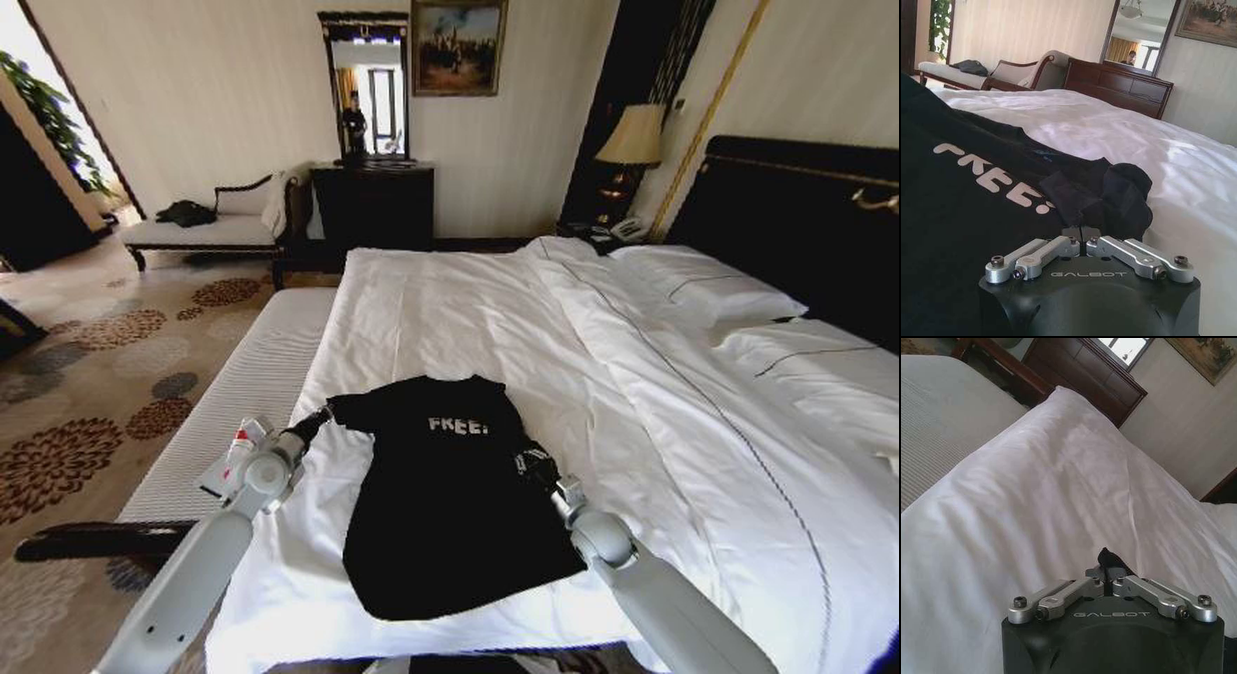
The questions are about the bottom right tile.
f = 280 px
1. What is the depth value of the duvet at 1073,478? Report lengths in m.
About 0.61 meters
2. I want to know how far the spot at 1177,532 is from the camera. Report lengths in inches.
About 31 inches
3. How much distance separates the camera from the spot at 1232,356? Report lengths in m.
About 2.84 meters
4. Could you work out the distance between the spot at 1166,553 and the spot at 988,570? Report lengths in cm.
About 45 centimeters
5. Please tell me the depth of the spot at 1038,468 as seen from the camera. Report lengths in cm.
About 52 centimeters
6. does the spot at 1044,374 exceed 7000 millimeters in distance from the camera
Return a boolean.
False
